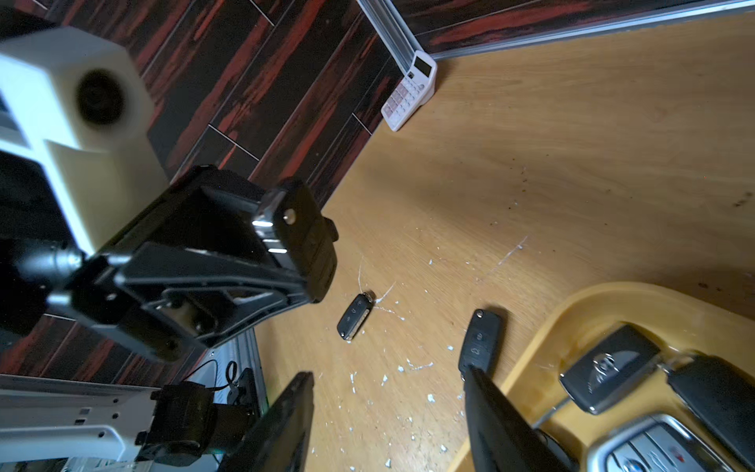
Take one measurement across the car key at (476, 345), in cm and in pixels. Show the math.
Real size ≈ 3.2 cm
Edge pixels: (463, 342), (497, 350)
Size in the image = sqrt((497 - 463)^2 + (350 - 342)^2) = 35 px
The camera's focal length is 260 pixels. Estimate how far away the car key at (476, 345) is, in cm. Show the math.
Depth = focal length * real size / size in the image = 260 * 3.2 / 35 = 23.8 cm
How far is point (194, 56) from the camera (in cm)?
49.0
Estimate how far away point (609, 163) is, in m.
0.27
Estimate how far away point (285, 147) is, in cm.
62.5
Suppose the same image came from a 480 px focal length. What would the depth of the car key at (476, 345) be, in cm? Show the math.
Depth = focal length * real size / size in the image = 480 * 3.2 / 35 = 43.9 cm
